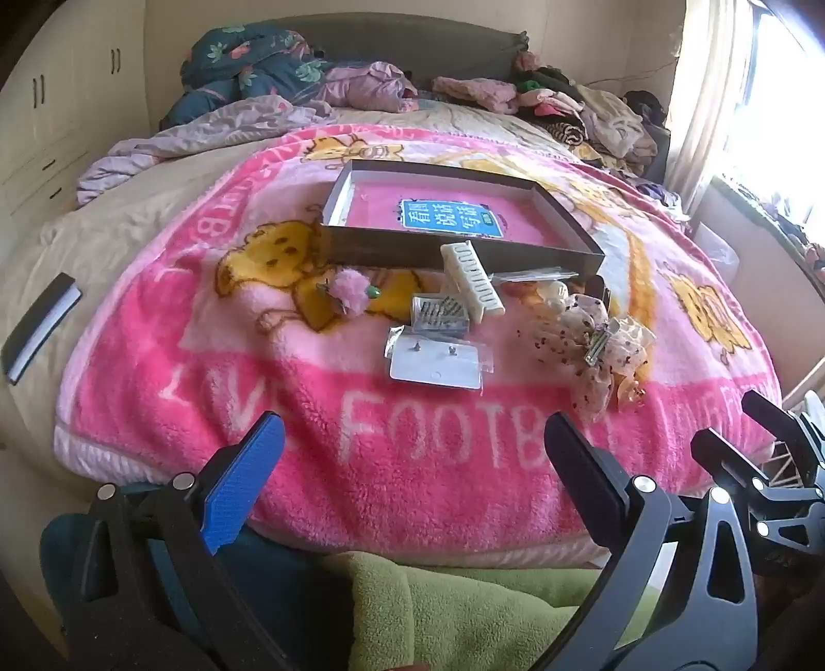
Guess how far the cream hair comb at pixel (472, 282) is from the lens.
25.4 centimeters

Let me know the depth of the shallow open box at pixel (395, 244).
28.2 centimeters

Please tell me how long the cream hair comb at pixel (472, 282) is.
6.9 centimeters

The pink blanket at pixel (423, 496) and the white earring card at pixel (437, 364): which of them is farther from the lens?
the white earring card

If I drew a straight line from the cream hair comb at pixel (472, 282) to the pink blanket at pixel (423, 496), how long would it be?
16.7 centimeters

